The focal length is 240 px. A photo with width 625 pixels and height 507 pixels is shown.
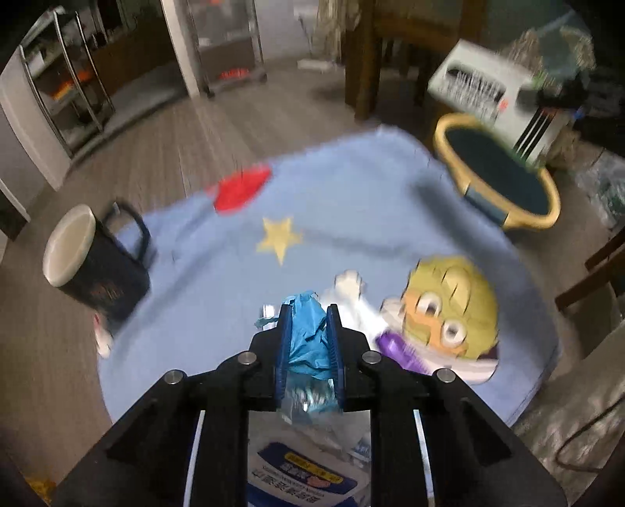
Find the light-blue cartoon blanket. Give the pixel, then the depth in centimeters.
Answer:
(351, 218), 26.2 centimeters

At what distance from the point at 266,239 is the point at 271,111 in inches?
32.87

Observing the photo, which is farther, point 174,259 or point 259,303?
point 174,259

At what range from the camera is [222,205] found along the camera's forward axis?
0.273m

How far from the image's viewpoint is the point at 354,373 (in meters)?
0.074

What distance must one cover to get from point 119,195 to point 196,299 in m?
0.809

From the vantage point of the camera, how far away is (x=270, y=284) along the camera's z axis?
0.232 meters

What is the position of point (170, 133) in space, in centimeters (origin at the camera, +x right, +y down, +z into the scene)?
(-63.3, -55.2, 85.4)

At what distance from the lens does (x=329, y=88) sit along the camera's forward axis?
0.949m

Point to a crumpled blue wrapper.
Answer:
(307, 339)

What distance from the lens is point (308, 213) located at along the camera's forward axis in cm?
26.7

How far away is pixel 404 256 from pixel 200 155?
770 millimetres

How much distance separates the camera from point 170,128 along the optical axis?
889mm

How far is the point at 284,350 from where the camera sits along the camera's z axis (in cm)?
8.7

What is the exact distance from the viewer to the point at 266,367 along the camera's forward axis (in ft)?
0.247

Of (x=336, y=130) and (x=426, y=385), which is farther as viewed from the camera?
(x=336, y=130)

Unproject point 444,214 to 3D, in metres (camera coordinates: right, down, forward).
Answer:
(0.163, -0.050, 0.257)

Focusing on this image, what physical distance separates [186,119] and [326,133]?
0.706 m

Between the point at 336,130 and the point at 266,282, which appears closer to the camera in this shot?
the point at 266,282
